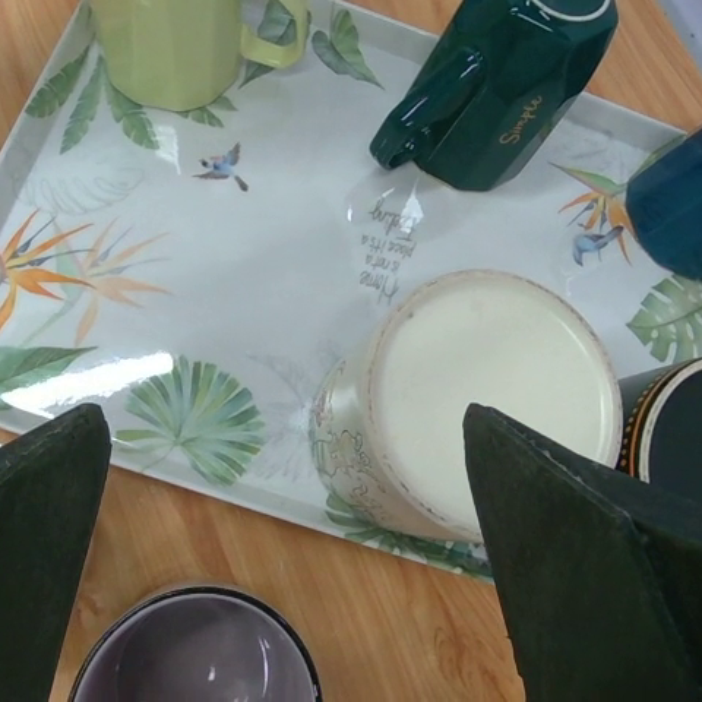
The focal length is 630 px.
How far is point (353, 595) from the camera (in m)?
0.314
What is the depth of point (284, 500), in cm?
31.4
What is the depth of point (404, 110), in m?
0.322
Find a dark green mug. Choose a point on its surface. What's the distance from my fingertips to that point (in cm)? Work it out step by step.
Where the fingertips would meet: at (266, 423), depth ≈ 14.9 cm
Dark green mug: at (519, 50), depth ≈ 28.8 cm
Forward = object depth - fingertip depth = 28.8 - 14.9 = 13.9 cm
Right of the fingertips ≈ 11.1 cm
Down from the fingertips ≈ -15.5 cm
Straight-line distance = √(forward² + right² + down²) = √(13.9² + 11.1² + (-15.5)²) = 23.6 cm
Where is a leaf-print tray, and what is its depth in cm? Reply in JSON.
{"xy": [196, 244], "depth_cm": 34.5}
